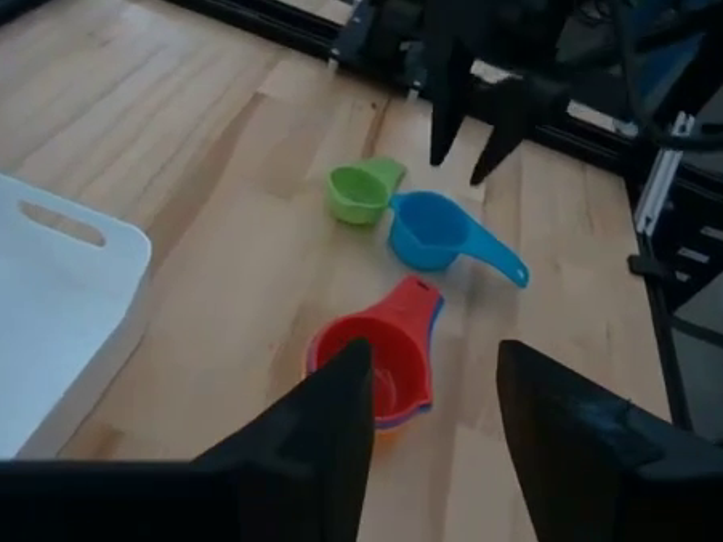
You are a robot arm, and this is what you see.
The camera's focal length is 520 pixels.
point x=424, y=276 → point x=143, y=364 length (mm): 247
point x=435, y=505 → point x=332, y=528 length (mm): 316
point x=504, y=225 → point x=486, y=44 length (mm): 299
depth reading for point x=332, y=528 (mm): 66
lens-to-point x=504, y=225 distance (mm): 566
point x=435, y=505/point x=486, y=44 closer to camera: point x=486, y=44
